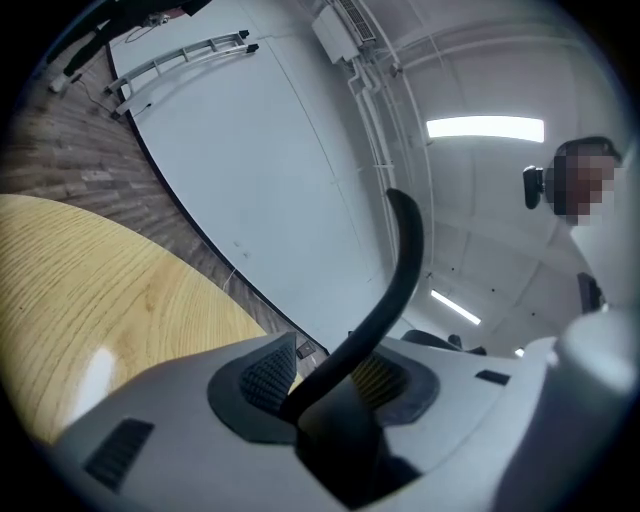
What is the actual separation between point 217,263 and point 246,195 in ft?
3.440

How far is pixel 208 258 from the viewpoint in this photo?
173.6 cm

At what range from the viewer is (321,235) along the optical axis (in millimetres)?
2686

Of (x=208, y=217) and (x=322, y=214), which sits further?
(x=322, y=214)

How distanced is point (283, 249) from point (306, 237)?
1.448ft

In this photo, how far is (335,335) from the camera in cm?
403.9

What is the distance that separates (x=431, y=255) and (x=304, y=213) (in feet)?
8.550

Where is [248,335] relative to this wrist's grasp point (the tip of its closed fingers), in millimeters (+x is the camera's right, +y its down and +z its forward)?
(-167, 122, 178)

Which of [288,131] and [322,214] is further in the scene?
[322,214]

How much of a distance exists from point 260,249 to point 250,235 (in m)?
0.276

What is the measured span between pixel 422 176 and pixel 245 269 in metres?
3.561

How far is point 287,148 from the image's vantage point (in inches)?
74.08

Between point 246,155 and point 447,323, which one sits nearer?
point 246,155

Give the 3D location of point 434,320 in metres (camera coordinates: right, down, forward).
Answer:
(3.186, 1.851, 3.483)

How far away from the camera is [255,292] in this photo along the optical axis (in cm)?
250.4

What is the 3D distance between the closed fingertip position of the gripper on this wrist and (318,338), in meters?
4.260

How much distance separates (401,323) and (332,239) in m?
3.274

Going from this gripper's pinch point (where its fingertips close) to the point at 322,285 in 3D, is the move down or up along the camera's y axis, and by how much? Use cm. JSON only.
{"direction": "down", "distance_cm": 58.9}

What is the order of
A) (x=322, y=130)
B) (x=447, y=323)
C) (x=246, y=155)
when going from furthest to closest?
(x=447, y=323), (x=322, y=130), (x=246, y=155)

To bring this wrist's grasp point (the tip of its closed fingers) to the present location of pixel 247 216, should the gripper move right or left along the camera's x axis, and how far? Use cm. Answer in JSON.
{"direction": "left", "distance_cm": 107.5}

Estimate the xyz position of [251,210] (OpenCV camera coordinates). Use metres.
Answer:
(-1.006, -0.643, 2.014)

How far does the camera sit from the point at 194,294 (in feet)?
0.681

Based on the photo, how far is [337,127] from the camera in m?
2.030

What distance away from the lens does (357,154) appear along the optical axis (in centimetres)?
236.5

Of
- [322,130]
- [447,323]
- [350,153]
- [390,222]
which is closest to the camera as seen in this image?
[322,130]

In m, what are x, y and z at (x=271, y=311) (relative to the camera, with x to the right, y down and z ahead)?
(-0.945, 1.071, 2.684)

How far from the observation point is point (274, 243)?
2.355 metres
